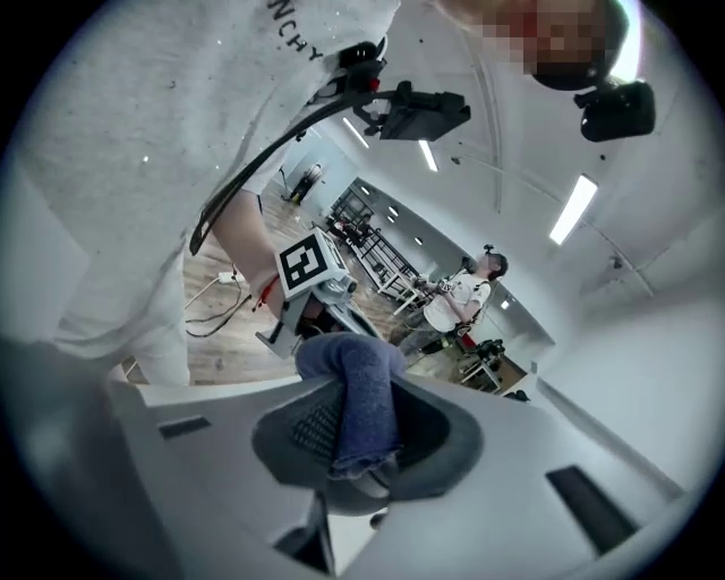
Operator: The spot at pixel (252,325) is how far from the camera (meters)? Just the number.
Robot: 1.17
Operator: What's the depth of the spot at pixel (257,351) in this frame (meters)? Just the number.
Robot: 1.05
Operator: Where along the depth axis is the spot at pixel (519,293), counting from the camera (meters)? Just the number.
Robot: 2.69
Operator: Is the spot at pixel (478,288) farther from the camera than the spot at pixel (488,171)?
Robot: nope
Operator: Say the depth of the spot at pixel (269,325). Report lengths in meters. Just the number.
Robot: 1.28
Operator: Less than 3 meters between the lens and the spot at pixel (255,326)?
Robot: yep
